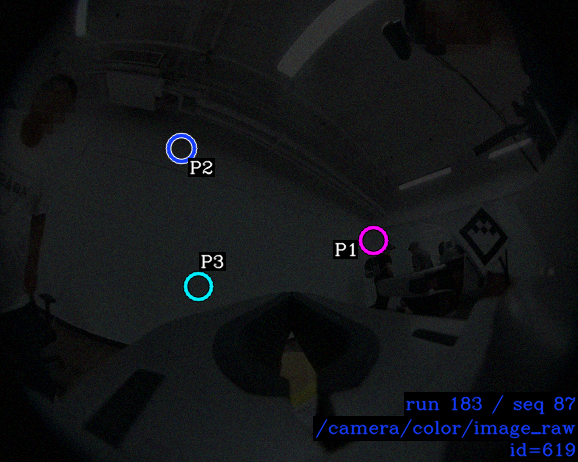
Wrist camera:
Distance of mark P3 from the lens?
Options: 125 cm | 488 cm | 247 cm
125 cm
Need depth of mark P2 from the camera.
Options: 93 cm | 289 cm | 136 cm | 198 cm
136 cm
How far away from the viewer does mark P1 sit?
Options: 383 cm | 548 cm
383 cm
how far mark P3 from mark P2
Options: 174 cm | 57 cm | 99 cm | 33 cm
174 cm
